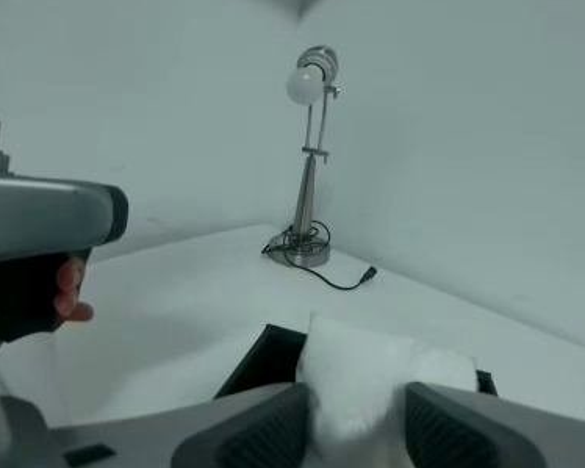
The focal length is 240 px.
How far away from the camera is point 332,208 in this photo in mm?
664

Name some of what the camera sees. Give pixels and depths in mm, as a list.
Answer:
- tissues (352, 374): 102 mm

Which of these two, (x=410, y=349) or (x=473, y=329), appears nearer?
(x=410, y=349)

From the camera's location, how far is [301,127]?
2.344 feet

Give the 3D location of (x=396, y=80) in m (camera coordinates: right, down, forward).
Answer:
(0.225, -0.373, 0.484)

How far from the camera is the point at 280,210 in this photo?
826 millimetres

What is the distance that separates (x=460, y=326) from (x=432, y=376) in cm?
34.1

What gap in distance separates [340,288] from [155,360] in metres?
0.33

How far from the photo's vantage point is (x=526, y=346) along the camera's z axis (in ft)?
0.86

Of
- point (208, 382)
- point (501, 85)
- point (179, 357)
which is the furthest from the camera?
point (501, 85)

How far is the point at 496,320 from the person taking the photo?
13.52 inches

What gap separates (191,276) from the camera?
1.508 feet

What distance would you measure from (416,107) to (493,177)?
0.23 meters

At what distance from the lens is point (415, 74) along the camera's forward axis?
17.67 inches

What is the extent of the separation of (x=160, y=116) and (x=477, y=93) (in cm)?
71.0

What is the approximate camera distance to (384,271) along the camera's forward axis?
52.9 centimetres

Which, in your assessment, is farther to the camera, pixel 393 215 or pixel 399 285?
pixel 393 215

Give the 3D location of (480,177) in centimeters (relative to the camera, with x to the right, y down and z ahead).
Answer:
(37.0, -12.8, 38.0)
